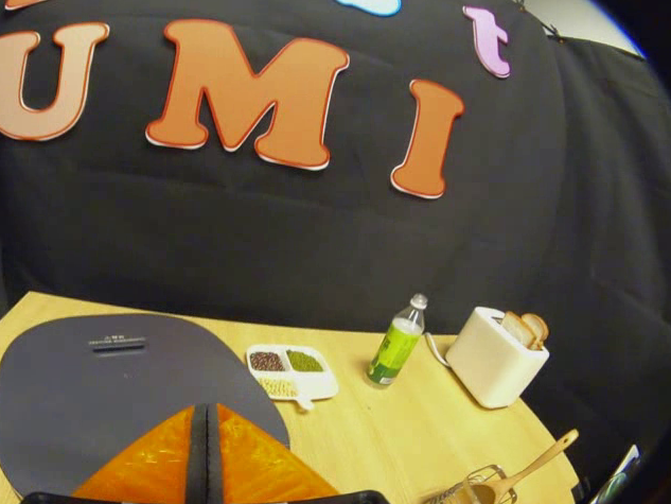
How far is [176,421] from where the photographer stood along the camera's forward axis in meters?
0.12

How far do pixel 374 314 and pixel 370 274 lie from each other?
131mm

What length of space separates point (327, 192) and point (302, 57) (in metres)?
0.32

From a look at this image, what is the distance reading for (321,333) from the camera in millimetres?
766

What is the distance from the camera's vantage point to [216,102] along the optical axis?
0.55 m

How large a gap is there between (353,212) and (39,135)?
698 mm

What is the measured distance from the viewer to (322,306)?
0.81 metres

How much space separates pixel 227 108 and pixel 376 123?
1.017ft

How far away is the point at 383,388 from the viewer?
0.61 metres

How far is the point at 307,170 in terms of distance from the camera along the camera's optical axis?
66.4 cm

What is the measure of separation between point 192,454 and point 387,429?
1.629 feet

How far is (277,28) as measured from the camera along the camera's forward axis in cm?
53.2

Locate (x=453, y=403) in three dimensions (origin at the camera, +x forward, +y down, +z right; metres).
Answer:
(0.612, 0.332, 0.274)

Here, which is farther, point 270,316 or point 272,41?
point 270,316

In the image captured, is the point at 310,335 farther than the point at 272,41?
Yes

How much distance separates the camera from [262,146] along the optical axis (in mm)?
611

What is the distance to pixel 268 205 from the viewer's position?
664mm

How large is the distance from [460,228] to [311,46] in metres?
0.58

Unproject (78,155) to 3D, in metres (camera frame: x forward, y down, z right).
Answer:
(0.502, -0.233, -0.485)

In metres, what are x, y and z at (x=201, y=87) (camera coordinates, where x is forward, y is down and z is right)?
(0.527, -0.352, -0.217)
